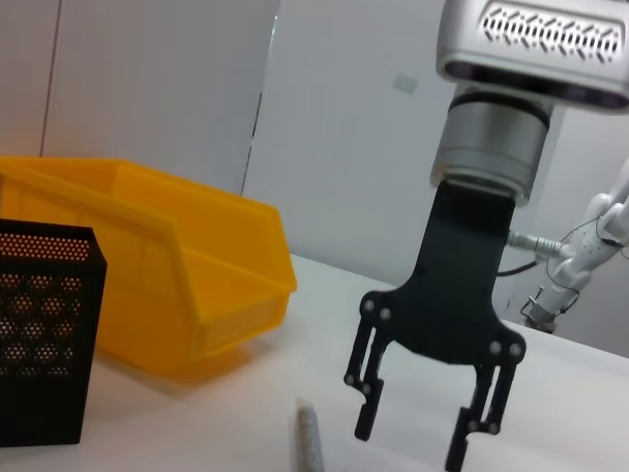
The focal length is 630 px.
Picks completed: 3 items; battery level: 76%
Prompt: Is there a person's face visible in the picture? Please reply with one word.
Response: No

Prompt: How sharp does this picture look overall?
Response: Slightly soft and blurry

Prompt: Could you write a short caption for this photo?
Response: A robot gripper hovers over a white table near a yellow bin and a black mesh container.

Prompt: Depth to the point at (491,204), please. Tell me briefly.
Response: The range from the camera to the point at (491,204) is 31.8 cm.

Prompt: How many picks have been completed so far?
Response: 3 items

